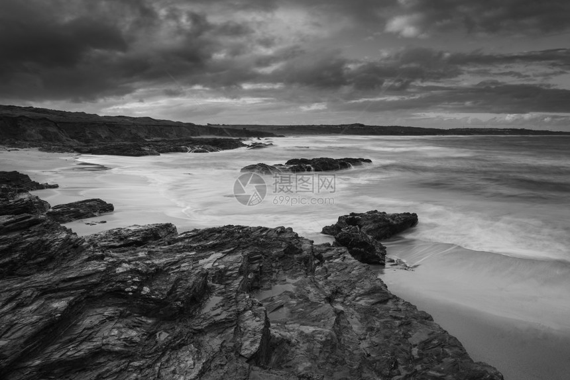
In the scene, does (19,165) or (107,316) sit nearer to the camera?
(107,316)

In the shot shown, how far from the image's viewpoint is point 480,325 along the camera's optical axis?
4766mm

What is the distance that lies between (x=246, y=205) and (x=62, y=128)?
1954 inches

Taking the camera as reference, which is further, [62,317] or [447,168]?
[447,168]

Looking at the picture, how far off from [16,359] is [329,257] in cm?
466

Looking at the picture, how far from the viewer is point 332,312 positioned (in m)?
3.96

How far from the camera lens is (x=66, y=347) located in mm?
2668

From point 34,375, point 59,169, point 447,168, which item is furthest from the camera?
point 447,168

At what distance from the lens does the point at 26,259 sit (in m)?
3.92

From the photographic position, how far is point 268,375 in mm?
2777

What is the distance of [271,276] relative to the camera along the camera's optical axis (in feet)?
15.7

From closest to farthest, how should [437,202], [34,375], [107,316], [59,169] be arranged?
[34,375], [107,316], [437,202], [59,169]

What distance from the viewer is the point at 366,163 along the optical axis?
27.4 m

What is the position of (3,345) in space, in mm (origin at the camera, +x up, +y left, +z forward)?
(-1269, 2298, 2492)

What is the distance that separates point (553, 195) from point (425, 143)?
192 ft

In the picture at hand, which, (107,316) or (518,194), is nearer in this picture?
(107,316)

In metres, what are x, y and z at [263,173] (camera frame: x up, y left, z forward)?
(1.10, 1.46, 20.73)

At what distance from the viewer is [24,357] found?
2.52m

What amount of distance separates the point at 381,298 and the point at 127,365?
3.42 metres

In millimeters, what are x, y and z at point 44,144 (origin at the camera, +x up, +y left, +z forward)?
(5263, 27850, 35375)

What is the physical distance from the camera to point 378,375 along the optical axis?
3.21 metres

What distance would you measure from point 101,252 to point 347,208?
9.44 metres

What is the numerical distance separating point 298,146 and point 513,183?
38.2m
